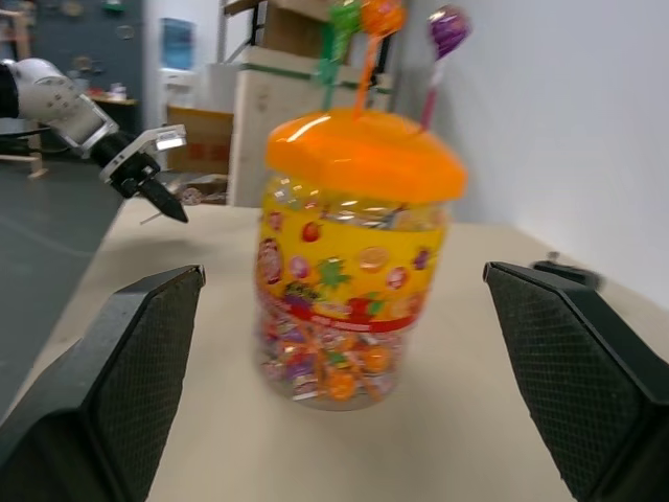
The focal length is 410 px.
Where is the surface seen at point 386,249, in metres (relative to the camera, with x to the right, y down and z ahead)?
(0.038, 0.000, 0.275)

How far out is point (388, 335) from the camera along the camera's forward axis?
1.027ft

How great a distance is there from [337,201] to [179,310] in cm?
19.1

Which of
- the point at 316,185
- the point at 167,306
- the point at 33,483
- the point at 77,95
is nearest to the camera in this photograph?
the point at 33,483

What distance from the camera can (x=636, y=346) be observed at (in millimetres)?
63

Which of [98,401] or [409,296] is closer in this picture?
[98,401]

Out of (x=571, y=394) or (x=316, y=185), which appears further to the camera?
(x=316, y=185)

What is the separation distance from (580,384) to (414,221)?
0.220 meters

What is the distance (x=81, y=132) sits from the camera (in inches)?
18.55

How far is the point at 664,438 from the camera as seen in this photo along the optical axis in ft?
0.178

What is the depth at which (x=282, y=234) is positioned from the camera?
0.289 metres

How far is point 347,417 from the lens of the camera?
1.126ft

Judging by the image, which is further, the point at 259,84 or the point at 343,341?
the point at 259,84

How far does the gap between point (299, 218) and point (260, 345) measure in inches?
5.60

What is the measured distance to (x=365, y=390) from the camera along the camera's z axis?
13.42 inches

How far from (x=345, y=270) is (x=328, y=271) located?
0.012 meters

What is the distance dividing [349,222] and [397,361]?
0.143 meters

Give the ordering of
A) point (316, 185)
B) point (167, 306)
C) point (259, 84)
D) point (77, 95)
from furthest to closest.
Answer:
point (259, 84)
point (77, 95)
point (316, 185)
point (167, 306)

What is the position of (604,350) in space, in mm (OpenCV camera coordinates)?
(42, 16, 63)

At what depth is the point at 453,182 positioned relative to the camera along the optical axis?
0.933 feet

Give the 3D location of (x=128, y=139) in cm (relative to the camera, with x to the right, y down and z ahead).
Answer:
(-24.6, -13.3, 49.6)

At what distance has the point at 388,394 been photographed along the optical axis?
0.366 m

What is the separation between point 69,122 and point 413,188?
416 millimetres
